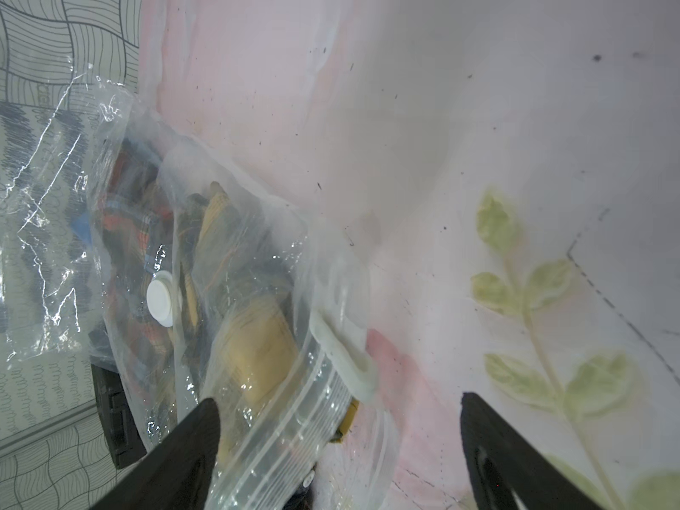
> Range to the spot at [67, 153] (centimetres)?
It's 41.1 cm away.
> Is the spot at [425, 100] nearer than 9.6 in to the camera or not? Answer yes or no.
Yes
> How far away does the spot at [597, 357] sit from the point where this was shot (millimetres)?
The spot at [597, 357] sits about 115 mm away.
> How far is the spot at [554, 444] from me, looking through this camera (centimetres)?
I'd estimate 13.0 cm.
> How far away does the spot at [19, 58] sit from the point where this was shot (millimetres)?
Somewhere near 325 mm.
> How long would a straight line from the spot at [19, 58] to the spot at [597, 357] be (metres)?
~0.580 m
